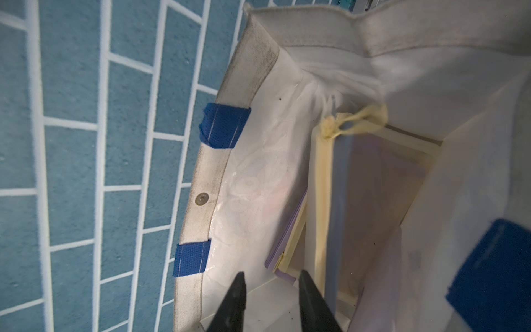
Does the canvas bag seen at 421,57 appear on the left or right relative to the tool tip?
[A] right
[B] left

A

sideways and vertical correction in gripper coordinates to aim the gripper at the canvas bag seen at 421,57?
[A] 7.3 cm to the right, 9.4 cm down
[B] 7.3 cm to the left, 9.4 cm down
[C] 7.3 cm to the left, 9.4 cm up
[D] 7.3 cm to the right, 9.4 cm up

D

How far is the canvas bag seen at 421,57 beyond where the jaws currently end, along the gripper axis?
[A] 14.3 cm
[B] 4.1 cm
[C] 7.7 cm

B

